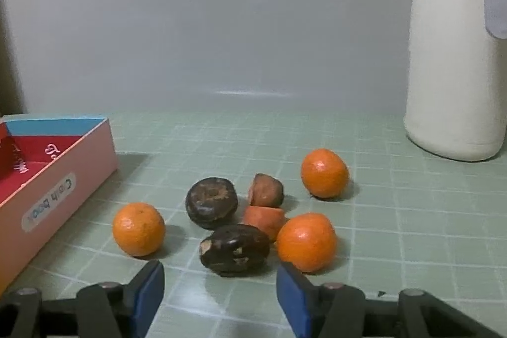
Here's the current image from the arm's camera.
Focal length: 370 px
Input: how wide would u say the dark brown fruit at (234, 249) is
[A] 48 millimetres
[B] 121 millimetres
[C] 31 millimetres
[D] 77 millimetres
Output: [C] 31 millimetres
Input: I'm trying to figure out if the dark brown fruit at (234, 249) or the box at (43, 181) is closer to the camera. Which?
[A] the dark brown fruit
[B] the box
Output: [A] the dark brown fruit
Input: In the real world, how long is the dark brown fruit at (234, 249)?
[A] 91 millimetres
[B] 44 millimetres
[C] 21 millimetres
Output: [B] 44 millimetres
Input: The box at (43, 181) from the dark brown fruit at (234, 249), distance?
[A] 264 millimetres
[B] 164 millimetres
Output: [B] 164 millimetres
